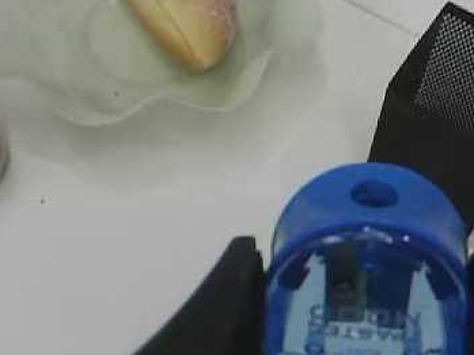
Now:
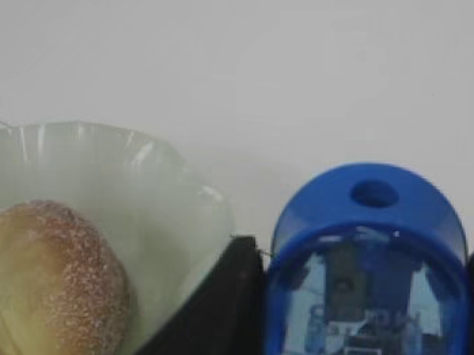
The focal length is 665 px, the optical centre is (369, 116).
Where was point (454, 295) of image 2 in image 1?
on the gripper
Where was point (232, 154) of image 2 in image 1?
out of view
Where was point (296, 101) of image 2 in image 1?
out of view
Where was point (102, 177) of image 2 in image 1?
out of view
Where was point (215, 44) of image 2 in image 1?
out of view
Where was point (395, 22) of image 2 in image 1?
out of view
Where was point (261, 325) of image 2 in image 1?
on the gripper
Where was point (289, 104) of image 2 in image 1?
out of view
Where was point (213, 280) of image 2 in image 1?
on the gripper
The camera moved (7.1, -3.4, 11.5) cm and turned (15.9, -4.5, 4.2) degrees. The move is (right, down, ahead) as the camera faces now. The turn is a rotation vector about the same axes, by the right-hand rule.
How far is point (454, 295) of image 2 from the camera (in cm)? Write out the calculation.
In image 1: it moves with the camera, so can't triangulate
Depth by eye ≈ 11.0 cm
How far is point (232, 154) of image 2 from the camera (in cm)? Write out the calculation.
In image 1: out of view, so can't triangulate
Depth by eye ≈ 47.3 cm
